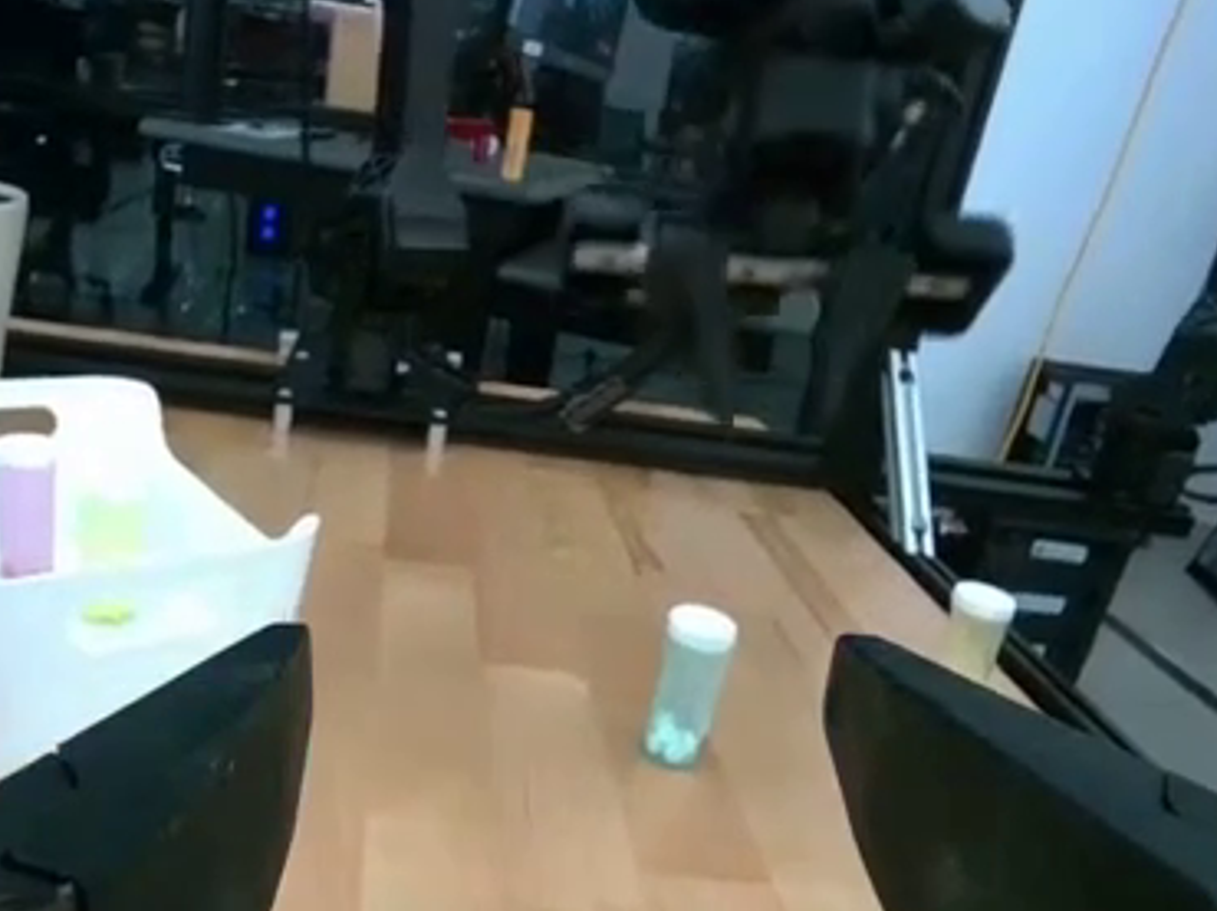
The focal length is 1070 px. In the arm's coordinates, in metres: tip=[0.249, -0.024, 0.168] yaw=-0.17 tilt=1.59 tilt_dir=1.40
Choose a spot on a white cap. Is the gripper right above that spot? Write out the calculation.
White cap: at (702, 629)
Where the gripper would land: below the image
Gap right in the image ~ 0.095 m
Gap up in the image ~ 0.273 m
Image right, in the arm's axes = (cos(yaw), sin(yaw)) = (cos(-0.17), sin(-0.17)) = (0.986, -0.169)
Image up, in the arm's axes = (-sin(yaw), cos(yaw)) = (0.169, 0.986)
Move = gap right * image right + gap up * image up = 0.095 * (0.986, -0.169) + 0.273 * (0.169, 0.986) = (0.140, 0.253) m
New position = tip + move = (0.249, -0.024) + (0.140, 0.253) = (0.389, 0.229) m
Length of the move = sqrt(0.140**2 + 0.253**2) = 0.289 m
Lined up (within 0.02 m)? 0.289 >= 0.02, so no
